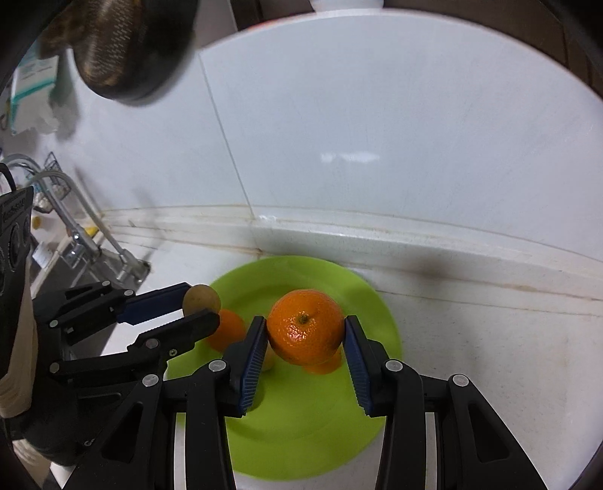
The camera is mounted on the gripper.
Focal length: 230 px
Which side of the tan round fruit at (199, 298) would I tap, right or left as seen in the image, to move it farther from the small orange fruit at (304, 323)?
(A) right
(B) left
(A) right
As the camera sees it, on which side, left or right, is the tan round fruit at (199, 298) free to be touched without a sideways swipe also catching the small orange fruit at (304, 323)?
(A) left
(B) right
(A) left
